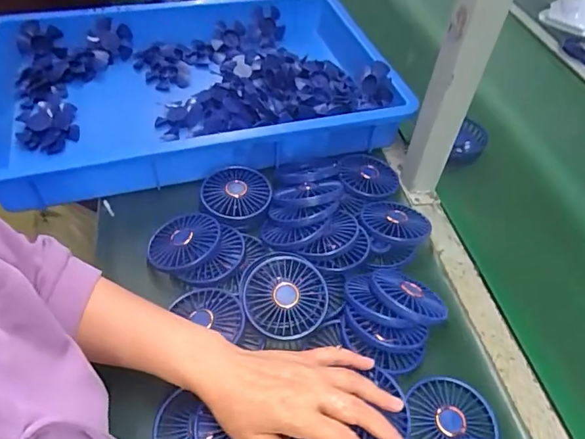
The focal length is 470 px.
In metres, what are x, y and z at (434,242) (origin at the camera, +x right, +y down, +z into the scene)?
(0.180, 0.029, 0.589)

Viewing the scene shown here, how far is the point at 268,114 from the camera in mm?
645

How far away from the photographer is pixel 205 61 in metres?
0.817

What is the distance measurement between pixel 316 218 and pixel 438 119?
0.190 m

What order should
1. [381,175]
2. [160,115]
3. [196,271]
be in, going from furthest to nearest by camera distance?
[160,115] → [381,175] → [196,271]

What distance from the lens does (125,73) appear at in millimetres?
786

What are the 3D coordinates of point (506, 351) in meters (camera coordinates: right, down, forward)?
(0.226, 0.139, 0.491)

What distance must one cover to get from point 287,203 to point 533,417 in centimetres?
33.4

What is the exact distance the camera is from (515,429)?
1.431 ft

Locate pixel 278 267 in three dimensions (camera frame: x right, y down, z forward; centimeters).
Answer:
(-1.6, 5.3, 51.4)

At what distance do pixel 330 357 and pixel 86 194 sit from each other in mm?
373

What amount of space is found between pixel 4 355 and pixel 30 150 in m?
0.473

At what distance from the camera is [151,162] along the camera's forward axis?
58.1 cm

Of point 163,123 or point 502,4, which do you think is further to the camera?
point 163,123

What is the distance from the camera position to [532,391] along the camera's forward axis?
1.526ft

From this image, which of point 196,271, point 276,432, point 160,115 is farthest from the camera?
point 160,115

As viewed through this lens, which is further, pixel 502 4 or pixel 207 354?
pixel 502 4

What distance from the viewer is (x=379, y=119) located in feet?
2.064

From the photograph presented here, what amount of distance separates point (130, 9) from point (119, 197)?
1.231 feet

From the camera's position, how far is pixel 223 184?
0.591 m

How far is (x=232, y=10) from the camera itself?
82.8 centimetres

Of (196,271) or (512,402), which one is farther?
(196,271)

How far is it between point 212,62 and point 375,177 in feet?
1.248
